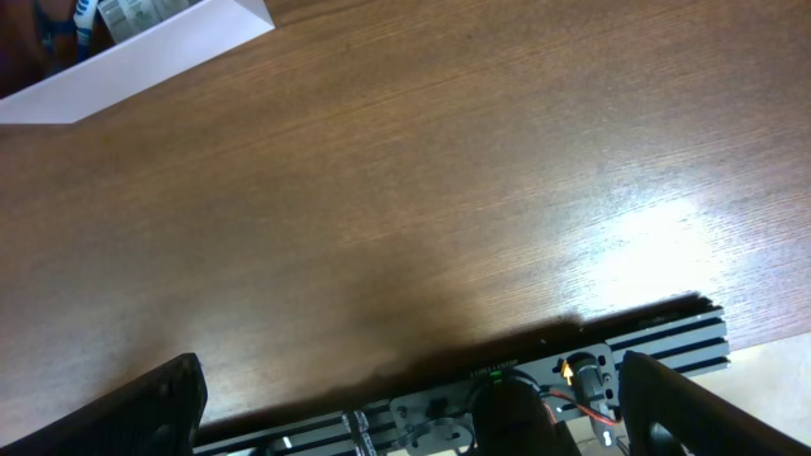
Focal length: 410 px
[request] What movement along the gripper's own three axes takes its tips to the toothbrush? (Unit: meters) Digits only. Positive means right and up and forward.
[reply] -0.25, 0.07, 0.27
